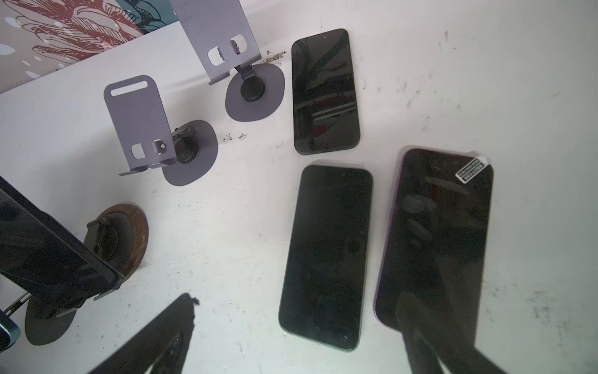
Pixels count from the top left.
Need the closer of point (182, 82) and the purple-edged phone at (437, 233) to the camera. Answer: The purple-edged phone at (437, 233) is closer.
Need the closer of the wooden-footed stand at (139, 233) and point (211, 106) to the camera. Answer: The wooden-footed stand at (139, 233) is closer.
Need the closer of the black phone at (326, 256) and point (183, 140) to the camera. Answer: The black phone at (326, 256) is closer.
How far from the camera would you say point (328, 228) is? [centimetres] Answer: 19.7 centimetres, roughly.
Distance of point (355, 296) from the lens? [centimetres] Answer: Close to 17.8 centimetres.
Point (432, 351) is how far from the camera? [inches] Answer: It's roughly 2.8 inches from the lens.
